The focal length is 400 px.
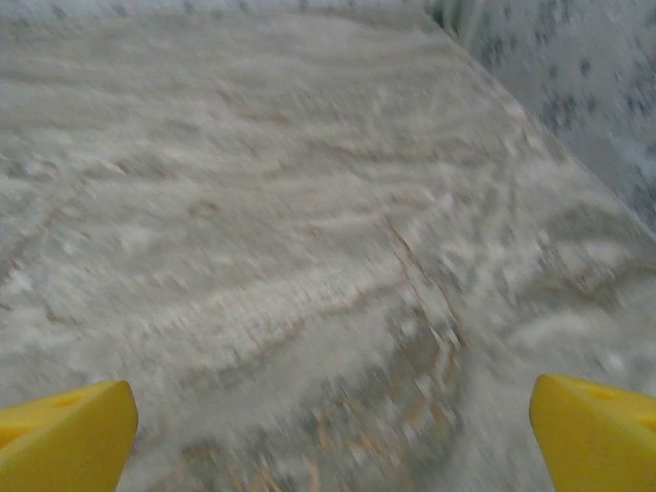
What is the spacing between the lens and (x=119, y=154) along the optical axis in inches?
9.34

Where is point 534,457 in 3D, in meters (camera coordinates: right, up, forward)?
(0.074, -0.076, 0.142)

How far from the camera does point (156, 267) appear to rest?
0.19 m

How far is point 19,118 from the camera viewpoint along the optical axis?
0.837 ft

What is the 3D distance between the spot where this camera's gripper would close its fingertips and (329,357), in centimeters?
7.0

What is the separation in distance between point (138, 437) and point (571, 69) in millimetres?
397

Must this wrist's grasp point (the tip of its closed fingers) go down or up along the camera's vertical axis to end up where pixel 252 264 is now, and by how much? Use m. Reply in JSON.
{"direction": "up", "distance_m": 0.027}

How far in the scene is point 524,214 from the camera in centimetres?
22.3

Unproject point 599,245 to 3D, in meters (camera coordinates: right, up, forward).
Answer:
(0.143, 0.001, 0.211)

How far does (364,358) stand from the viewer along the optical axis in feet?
0.53

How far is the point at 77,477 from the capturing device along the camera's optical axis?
74mm

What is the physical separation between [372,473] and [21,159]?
0.821 ft

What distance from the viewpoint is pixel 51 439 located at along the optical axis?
2.66 inches

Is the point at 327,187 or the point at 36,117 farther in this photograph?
the point at 36,117

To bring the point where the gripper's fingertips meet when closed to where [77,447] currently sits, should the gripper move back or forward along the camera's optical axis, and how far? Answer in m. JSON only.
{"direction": "back", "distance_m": 0.019}

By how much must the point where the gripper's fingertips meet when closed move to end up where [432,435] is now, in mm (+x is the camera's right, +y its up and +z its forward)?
(36, -33, 52)

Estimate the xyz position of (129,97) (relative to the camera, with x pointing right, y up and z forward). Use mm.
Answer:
(-139, 104, 277)

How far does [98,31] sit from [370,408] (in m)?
0.38

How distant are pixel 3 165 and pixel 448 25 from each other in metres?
0.44

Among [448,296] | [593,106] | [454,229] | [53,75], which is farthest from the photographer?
[593,106]

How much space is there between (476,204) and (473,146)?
5.7cm

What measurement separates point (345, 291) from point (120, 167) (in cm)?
15.1

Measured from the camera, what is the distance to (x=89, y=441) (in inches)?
3.05

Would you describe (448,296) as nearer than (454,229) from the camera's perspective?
Yes

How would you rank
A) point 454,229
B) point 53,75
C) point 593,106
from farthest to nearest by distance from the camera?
1. point 593,106
2. point 53,75
3. point 454,229

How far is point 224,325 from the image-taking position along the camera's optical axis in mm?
169
